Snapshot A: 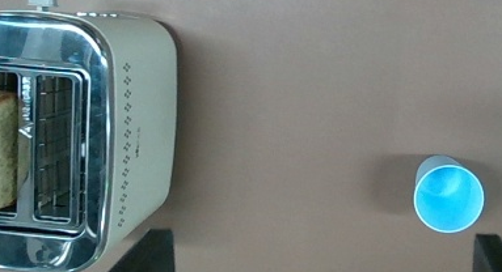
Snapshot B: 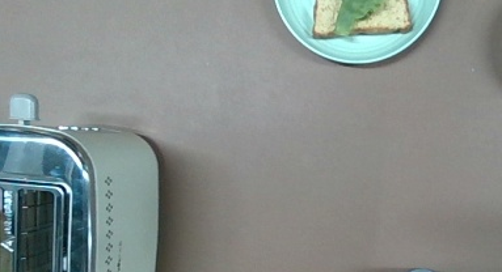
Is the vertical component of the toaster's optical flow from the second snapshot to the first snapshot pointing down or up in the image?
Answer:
up
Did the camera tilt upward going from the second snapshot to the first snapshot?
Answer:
no
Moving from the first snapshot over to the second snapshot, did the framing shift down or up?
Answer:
up
